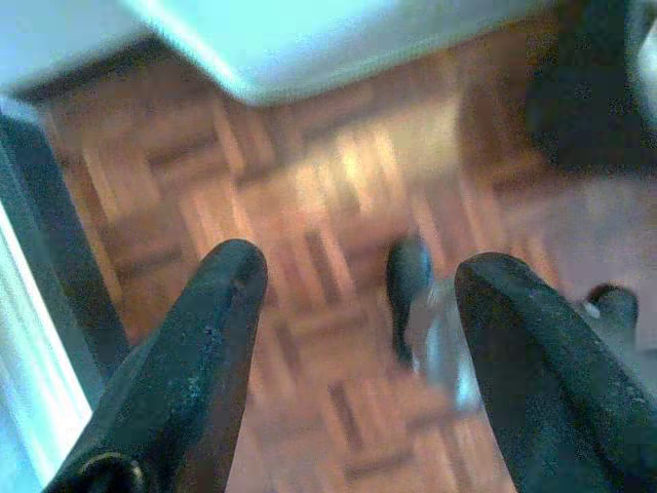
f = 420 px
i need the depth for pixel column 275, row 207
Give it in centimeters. roughly 67.4 cm
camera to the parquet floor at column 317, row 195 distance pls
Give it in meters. roughly 0.667 m
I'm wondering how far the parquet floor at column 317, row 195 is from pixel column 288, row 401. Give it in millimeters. roughly 348 mm
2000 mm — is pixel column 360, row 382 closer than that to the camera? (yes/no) yes
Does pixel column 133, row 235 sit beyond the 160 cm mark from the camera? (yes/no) no
